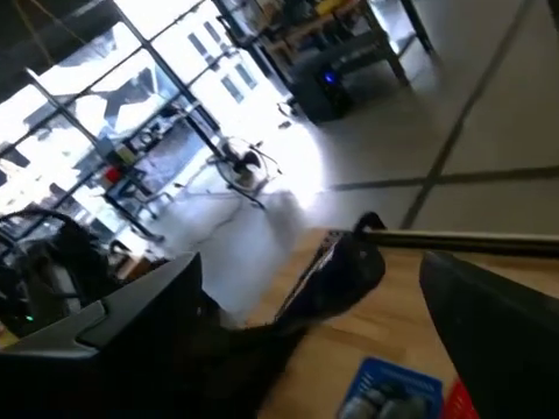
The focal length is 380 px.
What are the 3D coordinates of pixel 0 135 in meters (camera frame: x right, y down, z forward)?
(-2.698, -0.716, 3.659)

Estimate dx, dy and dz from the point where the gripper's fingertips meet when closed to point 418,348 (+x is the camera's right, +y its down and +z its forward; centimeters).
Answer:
(18.7, 18.0, 42.8)

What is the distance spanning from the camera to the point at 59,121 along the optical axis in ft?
12.511

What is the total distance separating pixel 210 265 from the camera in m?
2.989

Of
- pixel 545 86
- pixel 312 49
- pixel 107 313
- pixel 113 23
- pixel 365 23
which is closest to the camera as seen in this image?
pixel 107 313

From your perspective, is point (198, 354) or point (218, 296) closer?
point (198, 354)

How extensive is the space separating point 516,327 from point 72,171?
4.389 metres

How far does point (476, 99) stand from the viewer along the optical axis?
2373mm

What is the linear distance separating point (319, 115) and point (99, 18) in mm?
2458

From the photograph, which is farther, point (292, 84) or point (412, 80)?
point (292, 84)

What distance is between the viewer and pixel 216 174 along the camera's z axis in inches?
166.22

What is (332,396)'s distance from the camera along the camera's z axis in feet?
1.854

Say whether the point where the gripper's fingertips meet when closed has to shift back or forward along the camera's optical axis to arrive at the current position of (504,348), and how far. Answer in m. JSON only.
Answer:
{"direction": "back", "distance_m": 0.035}

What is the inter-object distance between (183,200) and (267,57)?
1.870 metres

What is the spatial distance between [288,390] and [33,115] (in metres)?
4.151

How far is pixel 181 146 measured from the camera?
4.208 metres

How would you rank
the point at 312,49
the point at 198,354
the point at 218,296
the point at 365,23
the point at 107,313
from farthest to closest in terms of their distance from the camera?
the point at 312,49
the point at 365,23
the point at 218,296
the point at 198,354
the point at 107,313

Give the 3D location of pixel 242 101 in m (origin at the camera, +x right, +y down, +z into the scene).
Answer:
(-0.425, -1.255, 4.423)

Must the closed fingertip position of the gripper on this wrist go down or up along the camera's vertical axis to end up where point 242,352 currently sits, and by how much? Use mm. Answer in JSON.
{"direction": "down", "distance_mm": 79}

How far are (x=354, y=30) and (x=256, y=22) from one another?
1116 mm

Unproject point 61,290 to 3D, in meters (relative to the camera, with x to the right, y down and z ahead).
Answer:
(-0.224, 0.083, 0.390)

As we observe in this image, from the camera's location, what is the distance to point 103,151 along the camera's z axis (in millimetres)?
3964

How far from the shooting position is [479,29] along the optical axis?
3072mm

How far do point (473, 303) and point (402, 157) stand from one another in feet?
8.138

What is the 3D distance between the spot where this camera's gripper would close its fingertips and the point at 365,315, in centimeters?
57.0

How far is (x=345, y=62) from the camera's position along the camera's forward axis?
3.290m
